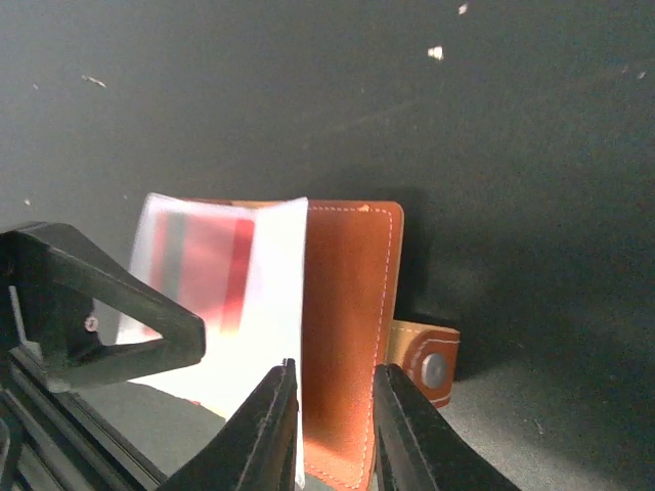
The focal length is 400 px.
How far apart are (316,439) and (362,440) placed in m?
0.019

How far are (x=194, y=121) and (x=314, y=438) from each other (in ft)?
0.596

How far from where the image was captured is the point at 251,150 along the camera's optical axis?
0.204 metres

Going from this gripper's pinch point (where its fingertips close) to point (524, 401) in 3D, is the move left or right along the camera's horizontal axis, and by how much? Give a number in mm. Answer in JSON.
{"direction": "right", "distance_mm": 60}

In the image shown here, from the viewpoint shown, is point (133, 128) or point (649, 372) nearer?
point (649, 372)

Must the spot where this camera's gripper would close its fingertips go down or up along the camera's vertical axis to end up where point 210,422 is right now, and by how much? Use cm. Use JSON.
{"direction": "down", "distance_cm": 5.4}

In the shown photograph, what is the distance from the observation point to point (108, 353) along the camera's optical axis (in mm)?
151

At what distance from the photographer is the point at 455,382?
0.446 feet

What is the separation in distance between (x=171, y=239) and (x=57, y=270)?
5.7 cm

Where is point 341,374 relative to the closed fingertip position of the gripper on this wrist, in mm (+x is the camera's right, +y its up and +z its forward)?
(3, -11, 44)

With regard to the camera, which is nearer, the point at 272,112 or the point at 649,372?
the point at 649,372

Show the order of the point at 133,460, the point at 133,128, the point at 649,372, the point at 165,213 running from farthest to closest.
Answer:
the point at 133,128, the point at 133,460, the point at 165,213, the point at 649,372

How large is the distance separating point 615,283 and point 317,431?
0.107m

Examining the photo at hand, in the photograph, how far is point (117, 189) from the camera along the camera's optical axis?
10.64 inches

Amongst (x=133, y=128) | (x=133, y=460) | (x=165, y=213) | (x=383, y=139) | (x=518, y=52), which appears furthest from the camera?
(x=133, y=128)

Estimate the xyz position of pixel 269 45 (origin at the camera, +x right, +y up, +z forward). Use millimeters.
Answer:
(-28, 104, 205)

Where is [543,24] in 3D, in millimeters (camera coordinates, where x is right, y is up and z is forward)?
(75, 75, 134)

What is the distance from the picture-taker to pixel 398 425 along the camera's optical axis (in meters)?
0.068

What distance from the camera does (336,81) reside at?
17.9 centimetres

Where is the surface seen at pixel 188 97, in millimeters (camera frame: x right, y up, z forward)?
(-80, 89, 238)

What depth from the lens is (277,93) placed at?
19.8cm

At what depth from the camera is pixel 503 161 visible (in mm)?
136

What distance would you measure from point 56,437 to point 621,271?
33.9 centimetres

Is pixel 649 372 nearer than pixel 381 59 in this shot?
Yes

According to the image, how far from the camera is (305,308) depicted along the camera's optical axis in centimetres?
15.1

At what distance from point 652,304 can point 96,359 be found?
0.603 ft

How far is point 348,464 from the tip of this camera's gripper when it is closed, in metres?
0.059
